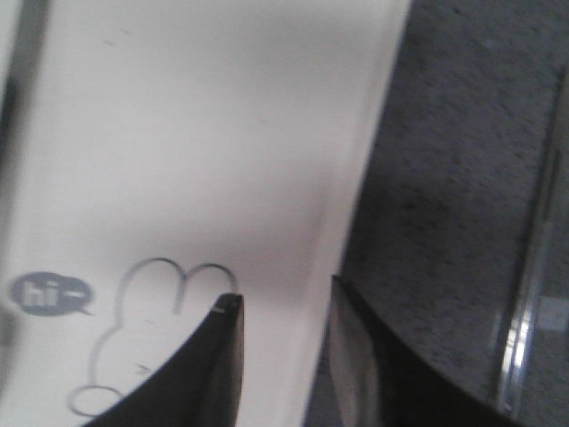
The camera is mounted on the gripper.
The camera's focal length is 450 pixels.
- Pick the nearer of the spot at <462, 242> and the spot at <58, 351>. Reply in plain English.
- The closer one is the spot at <58, 351>.
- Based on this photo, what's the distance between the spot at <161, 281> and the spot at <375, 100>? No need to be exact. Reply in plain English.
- They're about 122 millimeters apart.
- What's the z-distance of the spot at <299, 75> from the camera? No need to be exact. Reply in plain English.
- I'd estimate 194 millimeters.
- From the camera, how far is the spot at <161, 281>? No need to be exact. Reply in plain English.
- I'd estimate 193 millimeters.
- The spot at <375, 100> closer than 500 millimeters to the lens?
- Yes.
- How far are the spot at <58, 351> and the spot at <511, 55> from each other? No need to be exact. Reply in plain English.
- About 239 millimeters, straight-line.
